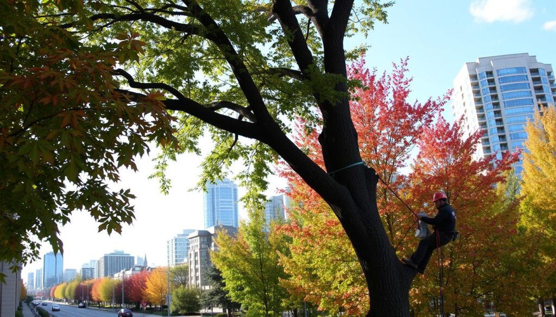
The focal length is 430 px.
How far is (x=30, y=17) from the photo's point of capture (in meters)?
3.78

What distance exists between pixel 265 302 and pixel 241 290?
4.08 metres

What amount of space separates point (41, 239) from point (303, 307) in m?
24.7

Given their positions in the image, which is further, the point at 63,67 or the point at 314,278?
the point at 314,278

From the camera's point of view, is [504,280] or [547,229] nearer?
[504,280]

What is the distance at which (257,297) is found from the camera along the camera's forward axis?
72.1 ft

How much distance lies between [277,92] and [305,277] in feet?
23.9

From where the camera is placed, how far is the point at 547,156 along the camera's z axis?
19891 millimetres

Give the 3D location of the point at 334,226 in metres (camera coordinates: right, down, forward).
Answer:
(1.47, 1.77, 11.31)

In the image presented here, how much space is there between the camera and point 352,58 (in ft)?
28.0

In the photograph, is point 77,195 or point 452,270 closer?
point 77,195

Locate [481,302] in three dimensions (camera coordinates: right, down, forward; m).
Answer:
(5.86, 4.14, 12.45)

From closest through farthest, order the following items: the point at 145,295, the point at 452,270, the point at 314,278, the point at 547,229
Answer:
the point at 452,270 → the point at 314,278 → the point at 547,229 → the point at 145,295

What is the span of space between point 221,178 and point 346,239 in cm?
418

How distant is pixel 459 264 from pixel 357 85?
25.5ft

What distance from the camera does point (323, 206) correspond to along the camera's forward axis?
1156 cm

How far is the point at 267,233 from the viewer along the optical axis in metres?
27.3

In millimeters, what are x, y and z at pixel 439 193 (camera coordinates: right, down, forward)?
(2210, 475, 5926)

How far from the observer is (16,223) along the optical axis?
11.7ft

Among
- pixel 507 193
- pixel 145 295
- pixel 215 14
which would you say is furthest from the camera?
pixel 145 295

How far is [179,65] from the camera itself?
22.0 ft

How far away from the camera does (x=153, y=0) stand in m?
7.89

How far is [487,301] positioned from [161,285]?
53402 millimetres
